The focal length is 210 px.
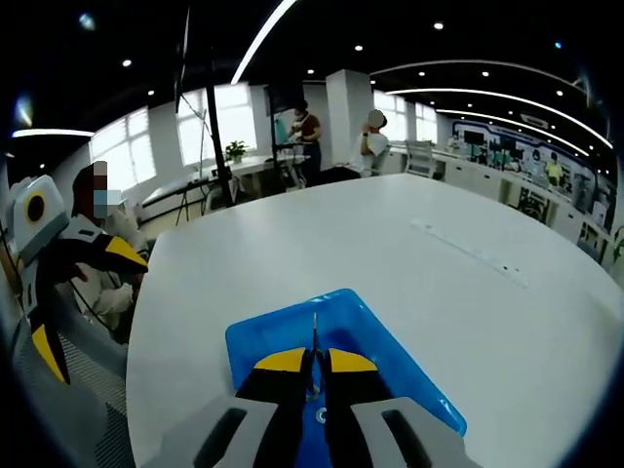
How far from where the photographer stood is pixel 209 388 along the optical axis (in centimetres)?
14.7

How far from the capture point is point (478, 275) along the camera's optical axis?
0.839 feet

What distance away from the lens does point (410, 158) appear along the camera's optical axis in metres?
2.426

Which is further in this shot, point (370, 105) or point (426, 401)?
point (370, 105)

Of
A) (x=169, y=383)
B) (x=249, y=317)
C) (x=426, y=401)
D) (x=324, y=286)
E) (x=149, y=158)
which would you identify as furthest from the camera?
(x=149, y=158)

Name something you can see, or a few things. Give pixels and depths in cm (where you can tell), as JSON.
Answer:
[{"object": "container", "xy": [272, 336], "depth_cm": 17.6}, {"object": "tweezers", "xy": [315, 336]}]

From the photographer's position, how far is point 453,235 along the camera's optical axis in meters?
0.372

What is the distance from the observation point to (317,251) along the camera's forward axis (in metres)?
0.355

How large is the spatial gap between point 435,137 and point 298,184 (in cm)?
576.5

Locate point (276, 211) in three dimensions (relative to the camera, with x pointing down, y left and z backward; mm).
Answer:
(-102, 106, -552)

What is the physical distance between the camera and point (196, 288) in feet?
0.928

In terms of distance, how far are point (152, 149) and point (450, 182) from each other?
4947 mm

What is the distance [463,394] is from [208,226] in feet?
1.998

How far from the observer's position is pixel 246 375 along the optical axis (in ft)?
0.392

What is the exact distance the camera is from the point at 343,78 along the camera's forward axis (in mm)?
2733

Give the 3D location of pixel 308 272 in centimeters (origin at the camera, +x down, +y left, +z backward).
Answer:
(3.6, 1.0, -30.6)

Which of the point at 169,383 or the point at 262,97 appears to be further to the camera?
the point at 262,97

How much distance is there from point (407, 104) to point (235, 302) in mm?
6325
